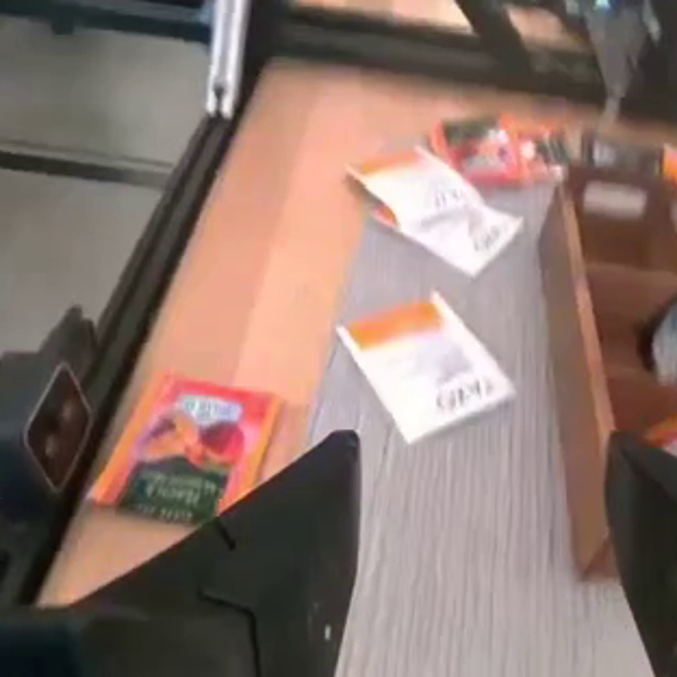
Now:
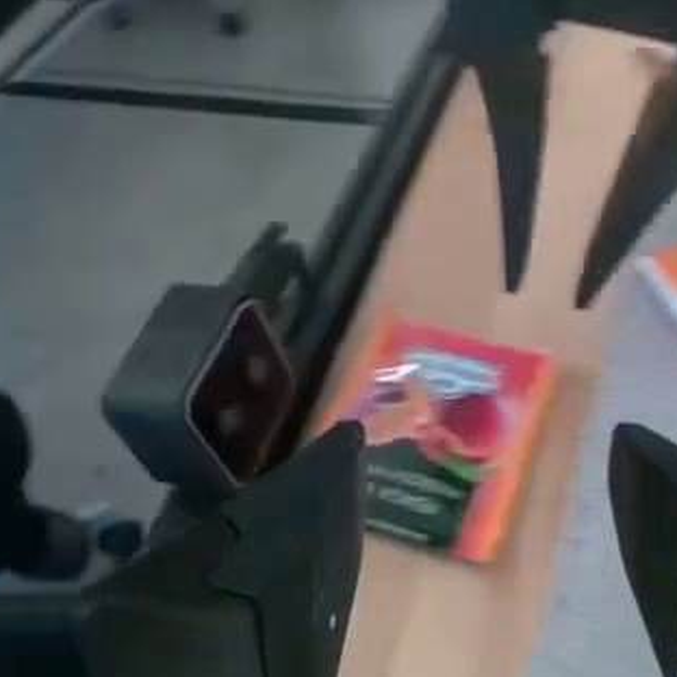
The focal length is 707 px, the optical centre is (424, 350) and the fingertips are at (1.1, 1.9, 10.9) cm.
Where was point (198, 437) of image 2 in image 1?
[33, 459]
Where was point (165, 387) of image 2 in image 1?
[7, 424]
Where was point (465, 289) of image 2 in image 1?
[216, 353]
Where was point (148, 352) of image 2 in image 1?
out of view
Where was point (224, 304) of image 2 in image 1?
[47, 365]
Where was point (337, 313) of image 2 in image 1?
[119, 371]
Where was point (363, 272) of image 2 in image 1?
[139, 341]
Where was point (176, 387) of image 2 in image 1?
[16, 423]
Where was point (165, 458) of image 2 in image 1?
[3, 476]
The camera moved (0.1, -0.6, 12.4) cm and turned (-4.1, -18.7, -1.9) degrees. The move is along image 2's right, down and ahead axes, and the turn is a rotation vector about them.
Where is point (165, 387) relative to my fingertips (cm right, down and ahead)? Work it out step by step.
In image 1: (7, 424)
Lens distortion: small
Without the rotation = (7, 424) rotated by (4.1, 18.7, 1.9) degrees = (276, 358)
Parallax in x = 276 - 165 = 111 px
Pixels from centre = 276 - 424 = -148 px
Depth = (focal length * move right - pixels from centre * move ahead) / parallax = (707 * 0.1 - (-148) * 12.4) / 111 = (70.7 - (-1835.2)) / 111 = 1905.9 / 111 = 17.2 cm
Right of the camera = (x - centre x) * depth / focal length = (165 - 424) * 17.2 / 707 = -6.3 cm
Down from the camera = (y - centre y) * depth / focal length = (387 - 350) * 17.2 / 707 = 0.9 cm
Offset = (right, down, depth) - fingertips = (-6.3, 0.9, 17.2) - (1.1, 1.9, 10.9) = (-7.4, -1.0, 6.3) cm
Is that point where the fingertips would close? no
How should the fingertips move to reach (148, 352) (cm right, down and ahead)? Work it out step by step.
In image 1: out of view, so can't triangulate
Depth by eye ~ 18.3 cm
Right of the camera = (x - centre x) * depth / focal length = (148 - 424) * 18.3 / 707 = -7.1 cm
Down from the camera = (y - centre y) * depth / focal length = (352 - 350) * 18.3 / 707 = 0.1 cm
Offset = (right, down, depth) - fingertips = (-7.1, 0.1, 18.3) - (1.1, 1.9, 10.9) = (-8.2, -1.8, 7.4) cm
Is that point where the fingertips would close? no
